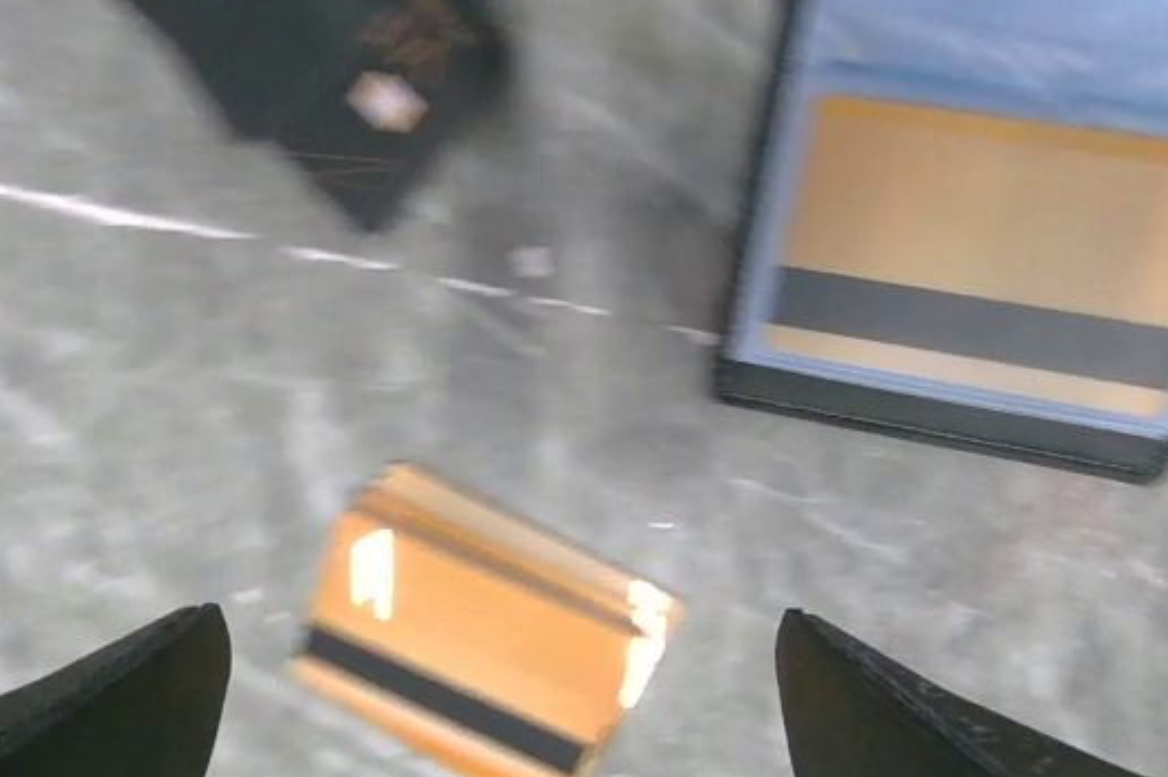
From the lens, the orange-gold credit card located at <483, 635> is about 25.8cm away.
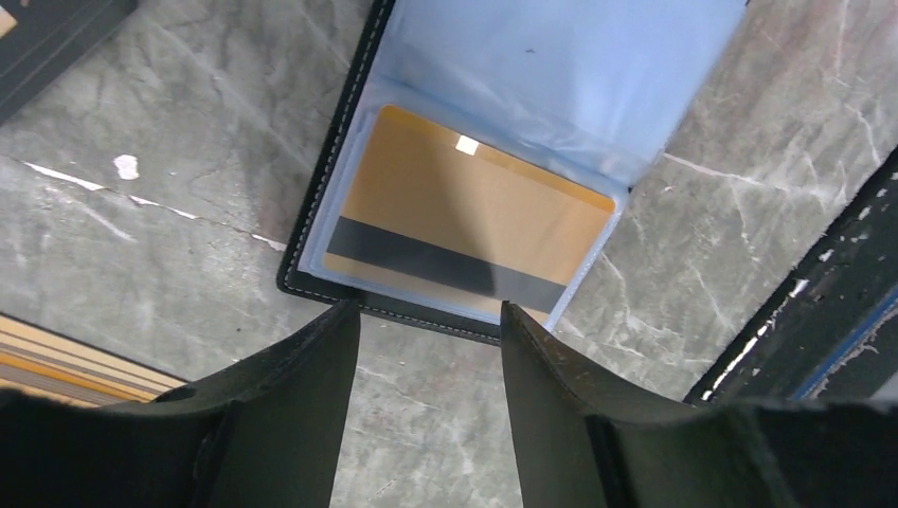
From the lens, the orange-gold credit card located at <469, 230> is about 14.7cm away.
